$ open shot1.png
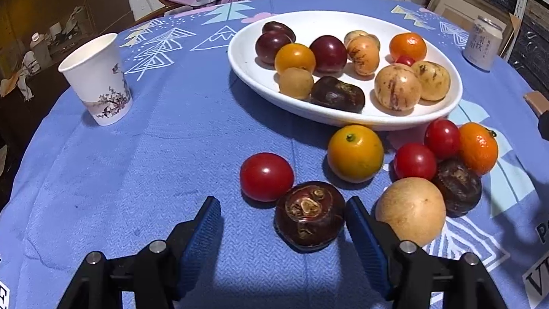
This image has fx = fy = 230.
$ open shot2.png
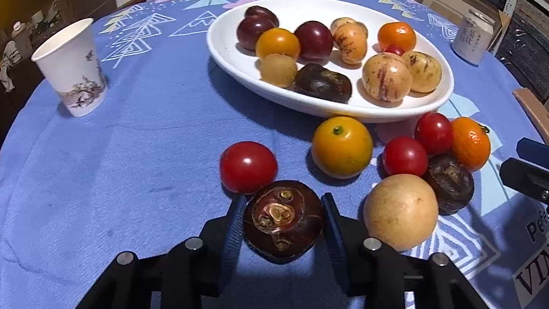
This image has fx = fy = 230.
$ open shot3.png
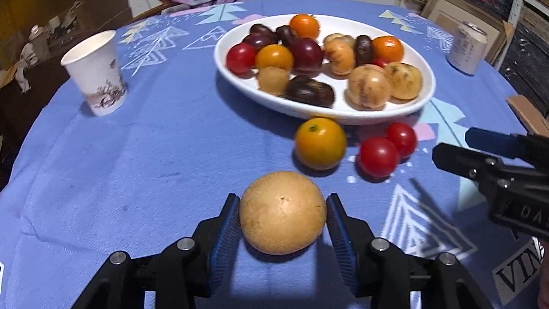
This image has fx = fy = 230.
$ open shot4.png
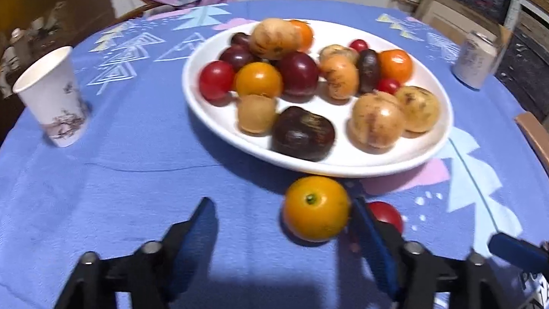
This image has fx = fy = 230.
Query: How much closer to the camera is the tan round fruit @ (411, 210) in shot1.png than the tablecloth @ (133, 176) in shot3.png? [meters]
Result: 0.056 meters
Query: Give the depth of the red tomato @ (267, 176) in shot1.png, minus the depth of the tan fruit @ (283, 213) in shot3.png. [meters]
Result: 0.026 meters
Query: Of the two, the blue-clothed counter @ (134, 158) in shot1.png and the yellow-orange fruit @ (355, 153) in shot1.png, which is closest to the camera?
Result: the yellow-orange fruit
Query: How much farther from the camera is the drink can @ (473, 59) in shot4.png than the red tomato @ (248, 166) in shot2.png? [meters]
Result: 0.140 meters
